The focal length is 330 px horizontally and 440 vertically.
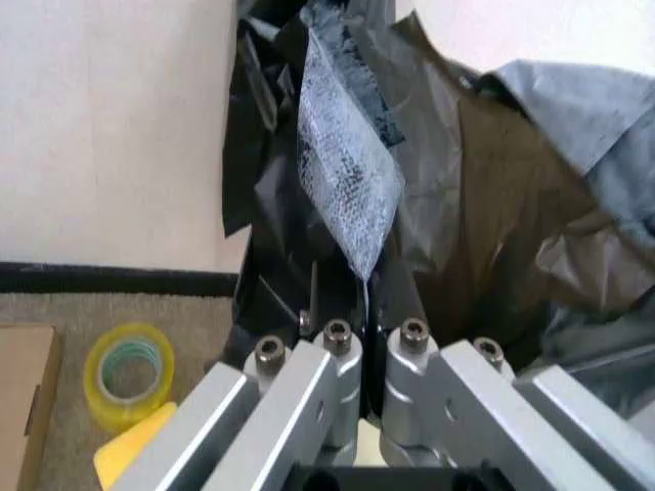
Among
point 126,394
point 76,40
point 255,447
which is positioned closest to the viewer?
point 255,447

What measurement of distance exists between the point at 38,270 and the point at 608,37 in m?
0.92

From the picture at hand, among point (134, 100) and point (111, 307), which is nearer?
point (134, 100)

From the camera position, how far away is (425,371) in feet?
0.28

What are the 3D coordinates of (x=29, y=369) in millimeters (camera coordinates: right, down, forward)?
(-388, 120, 428)

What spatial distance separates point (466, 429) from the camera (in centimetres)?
7.2

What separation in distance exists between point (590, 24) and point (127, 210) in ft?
2.35

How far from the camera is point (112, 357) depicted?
1.639 ft

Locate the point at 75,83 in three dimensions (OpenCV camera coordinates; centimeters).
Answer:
(-28.6, -13.9, 37.3)

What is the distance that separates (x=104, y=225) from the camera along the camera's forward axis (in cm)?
49.0

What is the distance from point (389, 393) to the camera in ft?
0.30

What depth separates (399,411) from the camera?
9.0 centimetres

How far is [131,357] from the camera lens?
52.1 cm

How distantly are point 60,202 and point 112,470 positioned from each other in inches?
10.97

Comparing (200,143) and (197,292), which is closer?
(200,143)

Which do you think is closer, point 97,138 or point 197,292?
point 97,138

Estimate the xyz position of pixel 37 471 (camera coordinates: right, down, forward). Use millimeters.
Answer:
(-370, 214, 420)

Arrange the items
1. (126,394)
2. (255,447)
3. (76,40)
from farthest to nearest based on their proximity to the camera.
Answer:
(126,394) → (76,40) → (255,447)

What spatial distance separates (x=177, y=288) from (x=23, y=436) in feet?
0.84

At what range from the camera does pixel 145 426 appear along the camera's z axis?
469 millimetres

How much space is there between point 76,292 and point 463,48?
26.38 inches

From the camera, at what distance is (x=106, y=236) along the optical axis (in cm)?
50.2

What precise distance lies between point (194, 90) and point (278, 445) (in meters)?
0.42
